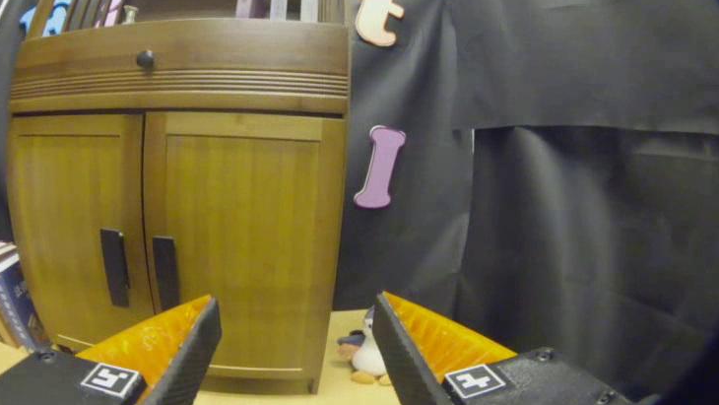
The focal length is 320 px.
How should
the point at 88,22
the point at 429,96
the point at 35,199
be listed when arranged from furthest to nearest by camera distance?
the point at 429,96, the point at 88,22, the point at 35,199

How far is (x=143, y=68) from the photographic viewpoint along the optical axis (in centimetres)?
31.2

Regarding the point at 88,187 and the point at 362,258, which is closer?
the point at 88,187

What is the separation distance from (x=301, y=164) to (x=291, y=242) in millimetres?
127

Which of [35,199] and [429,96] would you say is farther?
[429,96]

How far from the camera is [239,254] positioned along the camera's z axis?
41.7cm

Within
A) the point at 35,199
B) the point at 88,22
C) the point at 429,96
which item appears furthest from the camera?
the point at 429,96

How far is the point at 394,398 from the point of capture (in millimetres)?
547

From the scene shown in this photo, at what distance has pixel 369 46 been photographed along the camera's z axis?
37.18 inches

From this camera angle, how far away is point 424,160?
1084mm

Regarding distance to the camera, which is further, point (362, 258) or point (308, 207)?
point (362, 258)

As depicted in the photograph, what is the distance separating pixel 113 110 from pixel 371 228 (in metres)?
0.875

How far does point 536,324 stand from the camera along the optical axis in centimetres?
69.9

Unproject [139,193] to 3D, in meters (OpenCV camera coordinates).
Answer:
(-0.303, -0.009, 0.357)

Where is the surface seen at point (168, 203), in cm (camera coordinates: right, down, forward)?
(-25.9, 0.6, 37.2)

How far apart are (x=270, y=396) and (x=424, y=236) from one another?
0.805m

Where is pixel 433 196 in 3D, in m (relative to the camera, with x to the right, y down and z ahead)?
(0.271, -0.021, 1.115)

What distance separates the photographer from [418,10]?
0.985 meters

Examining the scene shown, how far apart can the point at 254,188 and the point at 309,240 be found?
4.51 inches

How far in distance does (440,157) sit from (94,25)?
115.8 centimetres

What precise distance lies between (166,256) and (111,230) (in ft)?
0.296

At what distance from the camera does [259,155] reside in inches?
15.40

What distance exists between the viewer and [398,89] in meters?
1.007
